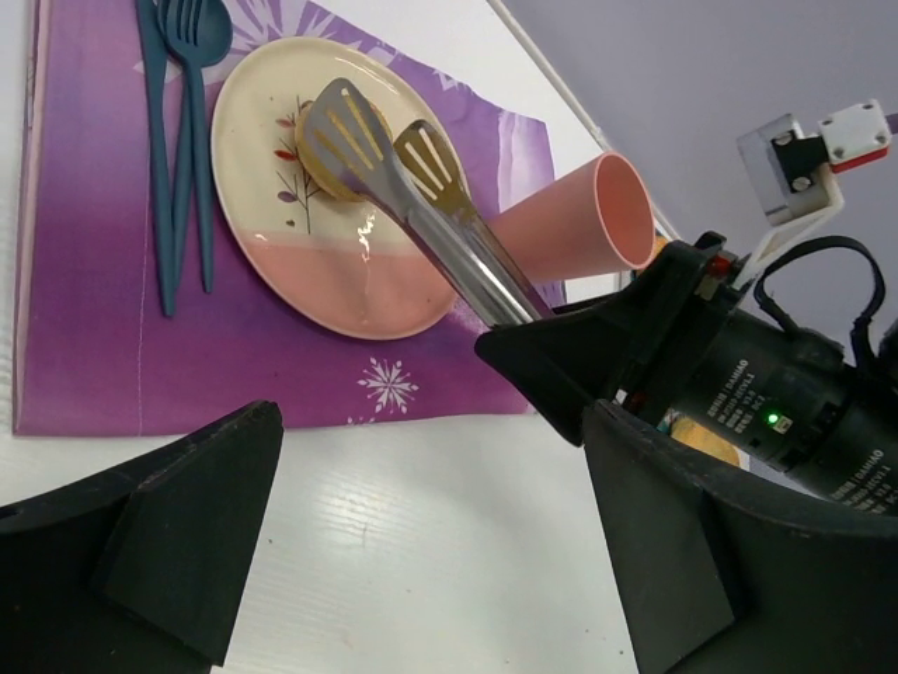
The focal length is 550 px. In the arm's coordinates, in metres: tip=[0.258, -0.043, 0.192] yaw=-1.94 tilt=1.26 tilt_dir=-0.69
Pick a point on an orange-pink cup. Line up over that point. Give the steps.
Orange-pink cup: pixel (587, 225)
Where the gripper would land: (191, 441)
Gap right in the image ≈ 0.203 m
Gap up in the image ≈ 0.146 m
Image right, in the arm's axes = (cos(yaw), sin(yaw)) = (cos(-1.94), sin(-1.94)) = (-0.361, -0.933)
Image up, in the arm's axes = (-sin(yaw), cos(yaw)) = (0.933, -0.361)
Move = gap right * image right + gap up * image up = 0.203 * (-0.361, -0.933) + 0.146 * (0.933, -0.361) = (0.063, -0.242) m
Target = tip + move = (0.258, -0.043) + (0.063, -0.242) = (0.321, -0.285) m
Distance to move = sqrt(0.063^2 + (-0.242)^2) = 0.250 m
Lined up before the move (within 0.02 m)? 0.250 >= 0.02, so no
